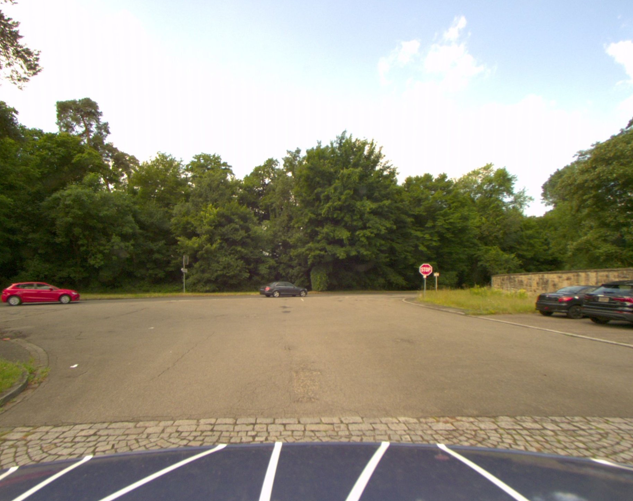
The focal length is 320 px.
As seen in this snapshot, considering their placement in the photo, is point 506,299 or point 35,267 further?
point 35,267

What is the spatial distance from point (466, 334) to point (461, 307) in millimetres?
10123

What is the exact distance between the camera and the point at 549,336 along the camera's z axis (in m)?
10.9

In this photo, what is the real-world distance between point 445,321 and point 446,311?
16.6 feet

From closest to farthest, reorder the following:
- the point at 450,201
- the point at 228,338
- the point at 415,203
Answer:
1. the point at 228,338
2. the point at 450,201
3. the point at 415,203

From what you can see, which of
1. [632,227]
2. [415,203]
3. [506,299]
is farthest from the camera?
[415,203]

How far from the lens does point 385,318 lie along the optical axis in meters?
13.6

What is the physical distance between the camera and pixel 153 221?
36.6 meters

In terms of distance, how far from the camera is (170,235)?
45.3 m

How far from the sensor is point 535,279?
25951mm

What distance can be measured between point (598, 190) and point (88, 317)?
45998 millimetres

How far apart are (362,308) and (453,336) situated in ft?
27.9

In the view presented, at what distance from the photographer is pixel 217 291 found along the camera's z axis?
37363 mm

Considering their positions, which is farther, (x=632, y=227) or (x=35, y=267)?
(x=632, y=227)

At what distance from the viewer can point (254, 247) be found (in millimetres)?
40063

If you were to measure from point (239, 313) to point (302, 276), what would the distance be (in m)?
28.4

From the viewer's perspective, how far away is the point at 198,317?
13.3m

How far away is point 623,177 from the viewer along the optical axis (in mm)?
33359

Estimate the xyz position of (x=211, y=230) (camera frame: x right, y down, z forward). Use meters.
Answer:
(-12.46, -2.36, 36.32)

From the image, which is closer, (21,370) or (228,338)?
(21,370)

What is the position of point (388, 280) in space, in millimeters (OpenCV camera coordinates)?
(10386, 4597, 48602)

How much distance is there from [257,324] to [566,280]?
22285 millimetres

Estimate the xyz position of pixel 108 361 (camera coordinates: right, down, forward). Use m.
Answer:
(-4.56, 2.41, 6.22)
